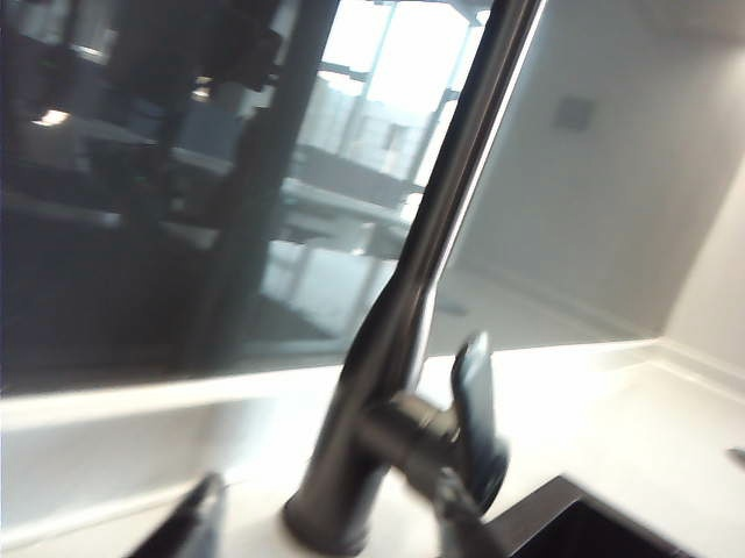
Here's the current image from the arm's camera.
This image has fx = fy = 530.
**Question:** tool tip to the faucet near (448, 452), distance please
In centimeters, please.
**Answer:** About 14.1 cm from the faucet near (448, 452).

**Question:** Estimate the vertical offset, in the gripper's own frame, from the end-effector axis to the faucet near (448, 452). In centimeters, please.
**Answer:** Shift 9.5 cm down.

